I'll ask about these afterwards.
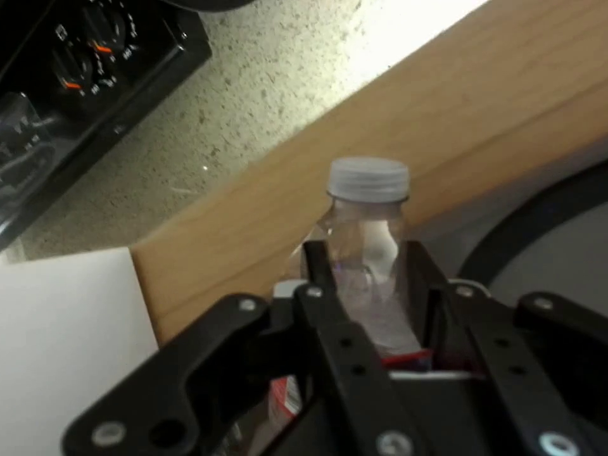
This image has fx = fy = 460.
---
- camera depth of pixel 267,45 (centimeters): 59
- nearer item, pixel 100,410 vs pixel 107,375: pixel 100,410
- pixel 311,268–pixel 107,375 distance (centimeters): 17
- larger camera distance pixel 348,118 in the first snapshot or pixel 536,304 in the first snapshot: pixel 348,118 in the first snapshot
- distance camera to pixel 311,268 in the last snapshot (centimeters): 15
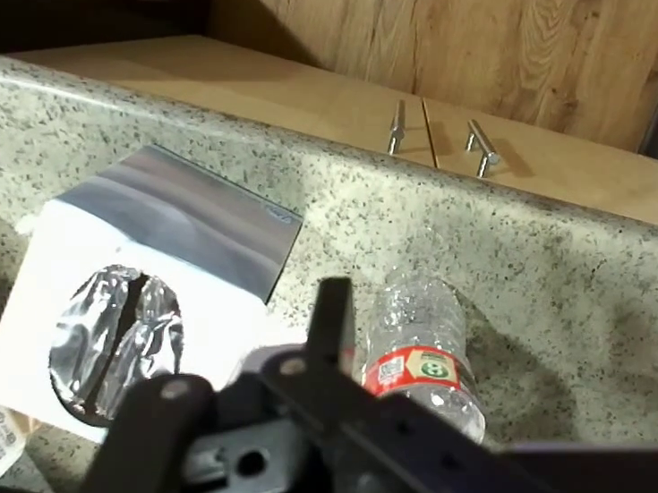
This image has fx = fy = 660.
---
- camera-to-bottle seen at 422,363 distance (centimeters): 35
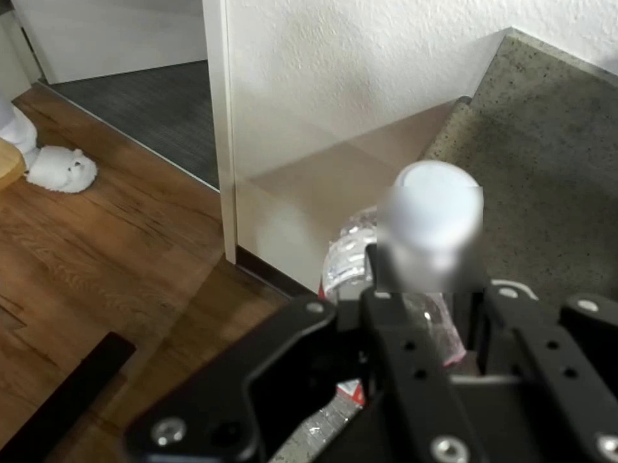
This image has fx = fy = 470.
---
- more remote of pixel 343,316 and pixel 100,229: pixel 100,229
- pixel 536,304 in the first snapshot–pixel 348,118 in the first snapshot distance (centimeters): 12
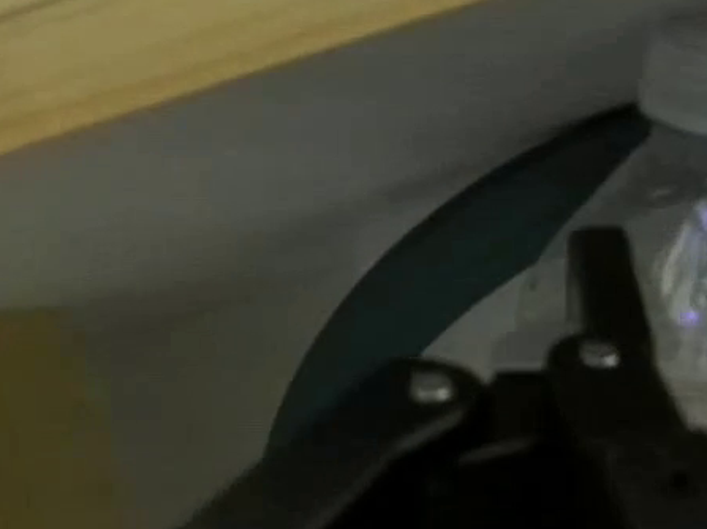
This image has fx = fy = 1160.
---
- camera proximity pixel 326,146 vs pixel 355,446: pixel 355,446
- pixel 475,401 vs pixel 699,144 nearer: pixel 475,401
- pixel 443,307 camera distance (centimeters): 23
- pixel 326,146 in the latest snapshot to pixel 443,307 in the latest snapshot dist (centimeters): 6
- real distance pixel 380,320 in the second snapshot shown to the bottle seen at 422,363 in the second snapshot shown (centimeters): 9
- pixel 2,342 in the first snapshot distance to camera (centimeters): 23
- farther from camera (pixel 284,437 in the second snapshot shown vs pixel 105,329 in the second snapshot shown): pixel 105,329 in the second snapshot shown
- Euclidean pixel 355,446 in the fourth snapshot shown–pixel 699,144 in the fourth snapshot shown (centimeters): 8
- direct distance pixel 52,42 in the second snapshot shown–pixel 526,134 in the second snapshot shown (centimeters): 68
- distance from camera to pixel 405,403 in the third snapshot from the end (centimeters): 10
